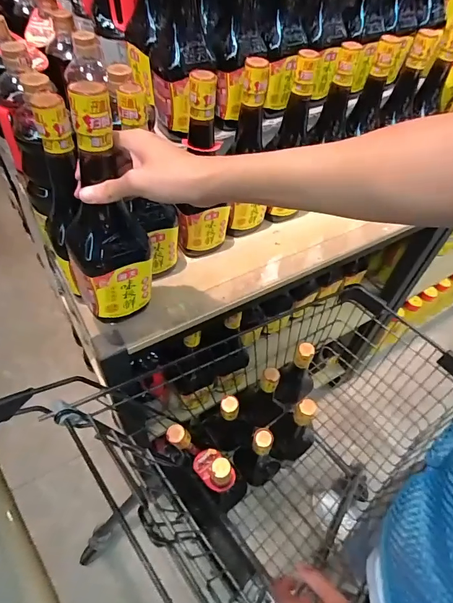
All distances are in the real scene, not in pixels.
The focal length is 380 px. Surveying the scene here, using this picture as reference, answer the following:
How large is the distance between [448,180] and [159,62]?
17.12 inches

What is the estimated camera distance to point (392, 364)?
34.44 inches

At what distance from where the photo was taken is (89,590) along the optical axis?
0.990m

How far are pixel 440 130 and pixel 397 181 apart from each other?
0.147ft

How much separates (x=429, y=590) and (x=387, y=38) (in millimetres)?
736

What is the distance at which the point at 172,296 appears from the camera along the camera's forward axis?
59.1cm

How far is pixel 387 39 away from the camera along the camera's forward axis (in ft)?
2.019

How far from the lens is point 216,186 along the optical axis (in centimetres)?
35.1

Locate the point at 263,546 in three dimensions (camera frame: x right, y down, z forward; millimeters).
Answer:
(77, 506, 792)

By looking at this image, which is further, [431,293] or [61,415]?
[431,293]

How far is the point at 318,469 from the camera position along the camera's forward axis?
87.8cm

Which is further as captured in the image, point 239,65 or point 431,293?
point 431,293

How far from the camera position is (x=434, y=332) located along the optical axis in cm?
171.4

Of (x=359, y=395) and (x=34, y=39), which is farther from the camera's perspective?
(x=359, y=395)

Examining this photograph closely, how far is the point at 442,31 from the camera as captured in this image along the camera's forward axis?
772 millimetres

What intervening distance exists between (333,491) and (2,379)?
1.143 m

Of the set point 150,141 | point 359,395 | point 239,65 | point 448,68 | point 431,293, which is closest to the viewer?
point 150,141

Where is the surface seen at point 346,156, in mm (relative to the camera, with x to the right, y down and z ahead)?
(97, -118, 311)

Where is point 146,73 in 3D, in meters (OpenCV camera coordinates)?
(-0.124, -0.354, 0.593)

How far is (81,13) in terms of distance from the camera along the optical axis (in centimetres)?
66.1

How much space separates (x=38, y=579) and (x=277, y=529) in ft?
1.876

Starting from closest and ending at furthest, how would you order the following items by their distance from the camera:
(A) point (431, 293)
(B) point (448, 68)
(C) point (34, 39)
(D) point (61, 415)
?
(D) point (61, 415), (C) point (34, 39), (B) point (448, 68), (A) point (431, 293)

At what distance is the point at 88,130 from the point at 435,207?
0.299 metres
